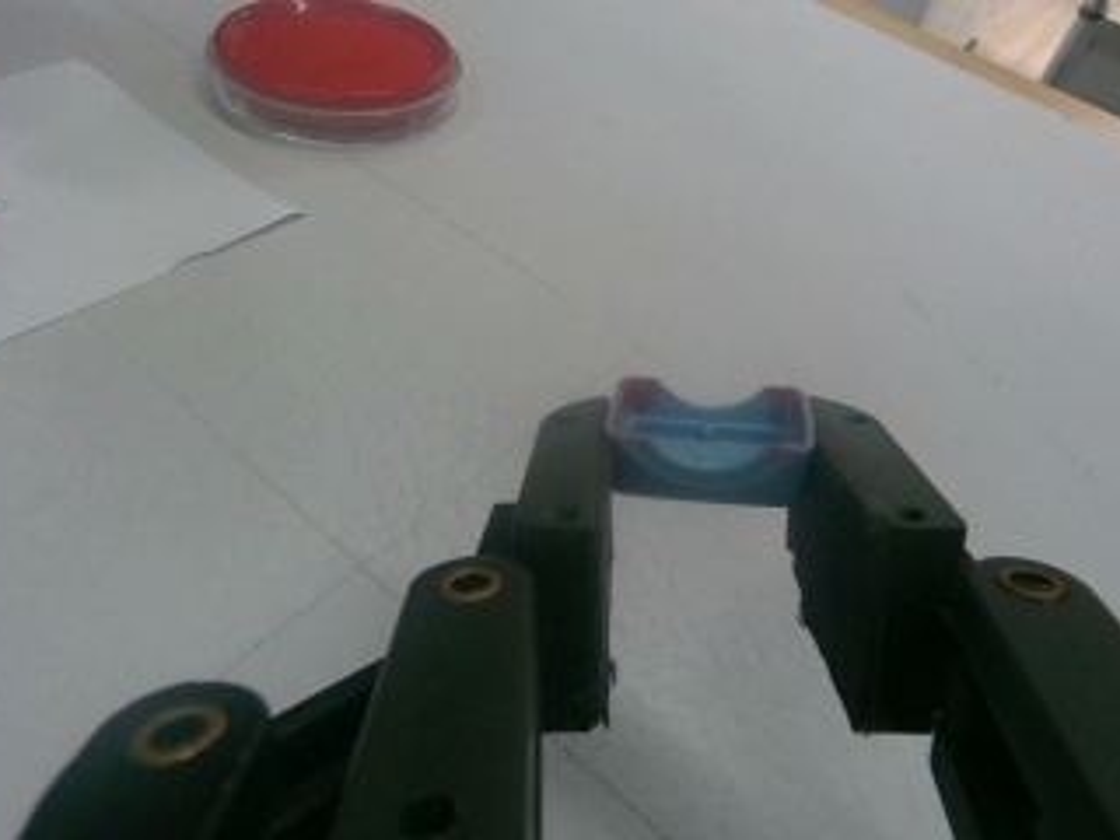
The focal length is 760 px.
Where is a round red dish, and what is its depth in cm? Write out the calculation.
Pixel: (334, 68)
Edge pixels: (215, 70), (456, 70)
Size in the image = 456 − 215 = 241 px
True size ≈ 7.4 cm
Distance = focal length × true size ÷ size in the image = 760 × 7.4 ÷ 241 = 23.3 cm
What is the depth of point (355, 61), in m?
0.25
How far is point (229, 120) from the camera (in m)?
0.24
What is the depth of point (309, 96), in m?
0.23
